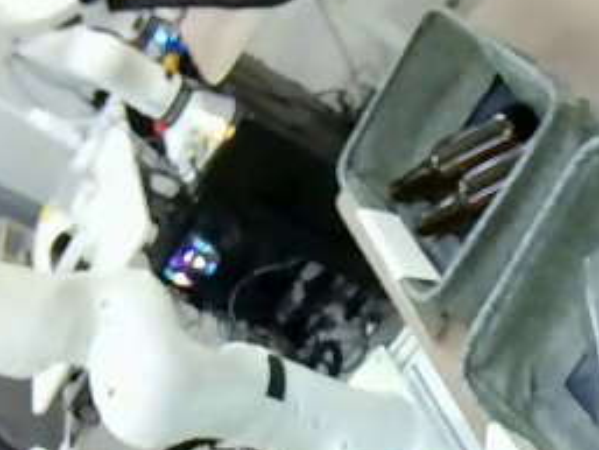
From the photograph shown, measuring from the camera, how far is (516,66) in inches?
29.18

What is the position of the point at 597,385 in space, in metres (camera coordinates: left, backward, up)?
(-0.220, -0.594, -0.118)

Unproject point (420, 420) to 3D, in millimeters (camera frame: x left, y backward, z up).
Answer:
(-132, -917, -216)

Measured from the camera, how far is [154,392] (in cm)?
76.5

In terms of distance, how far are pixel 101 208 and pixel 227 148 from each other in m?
0.636

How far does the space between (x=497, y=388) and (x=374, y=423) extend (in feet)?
1.017

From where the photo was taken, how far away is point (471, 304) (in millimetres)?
680

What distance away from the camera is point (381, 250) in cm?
79.5

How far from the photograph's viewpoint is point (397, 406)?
3.041 ft

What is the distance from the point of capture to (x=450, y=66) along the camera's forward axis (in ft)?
2.811

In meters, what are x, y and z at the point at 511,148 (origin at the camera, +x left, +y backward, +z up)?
(-0.197, -0.779, 0.074)

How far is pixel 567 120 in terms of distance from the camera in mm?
639

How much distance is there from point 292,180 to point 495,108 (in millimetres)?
1079

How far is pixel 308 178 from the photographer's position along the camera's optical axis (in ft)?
6.224

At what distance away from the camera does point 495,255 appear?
0.662 m
